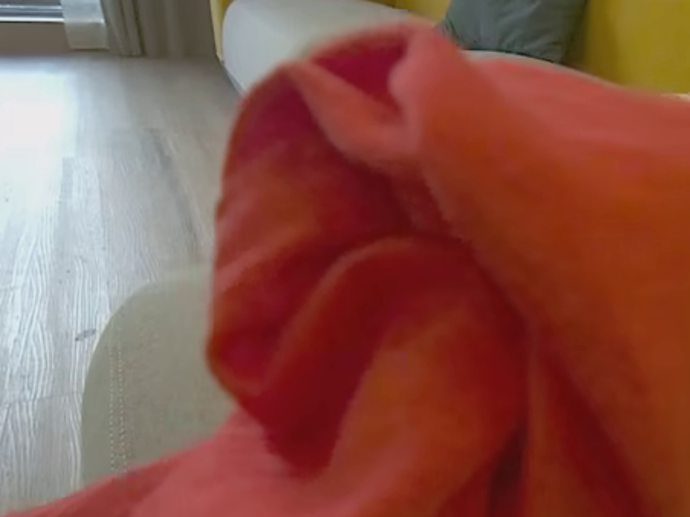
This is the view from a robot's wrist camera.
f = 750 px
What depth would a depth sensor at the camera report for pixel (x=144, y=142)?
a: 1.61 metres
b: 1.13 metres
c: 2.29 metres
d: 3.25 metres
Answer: c: 2.29 metres
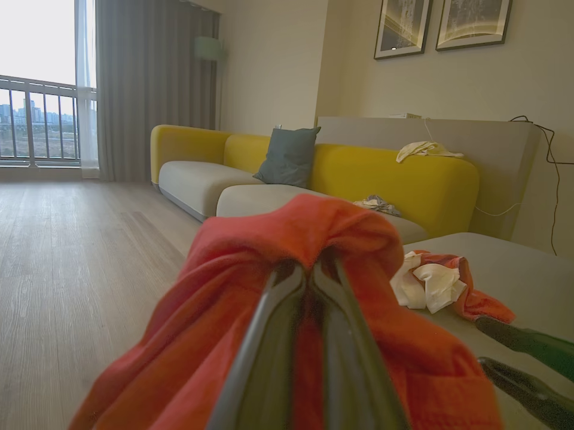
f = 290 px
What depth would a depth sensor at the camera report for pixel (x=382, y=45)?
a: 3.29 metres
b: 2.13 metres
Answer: b: 2.13 metres
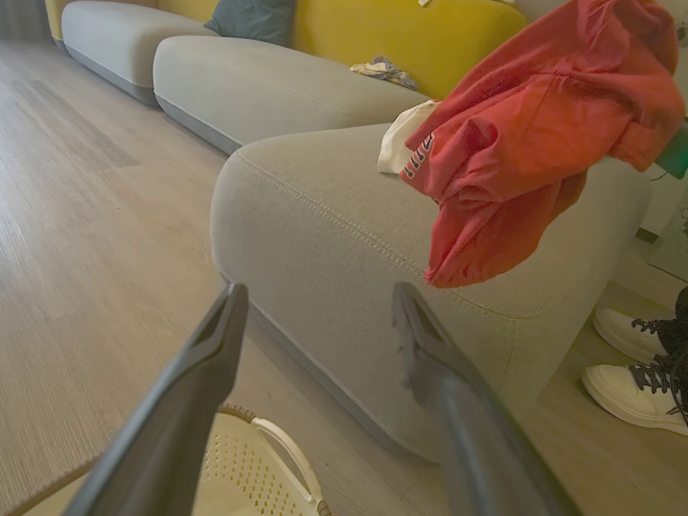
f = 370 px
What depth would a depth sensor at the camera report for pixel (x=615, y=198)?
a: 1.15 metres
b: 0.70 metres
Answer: b: 0.70 metres
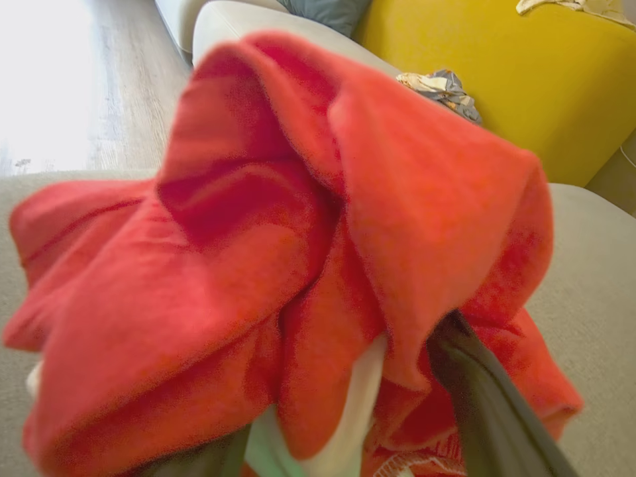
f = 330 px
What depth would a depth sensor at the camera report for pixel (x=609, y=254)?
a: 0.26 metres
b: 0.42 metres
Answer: b: 0.42 metres
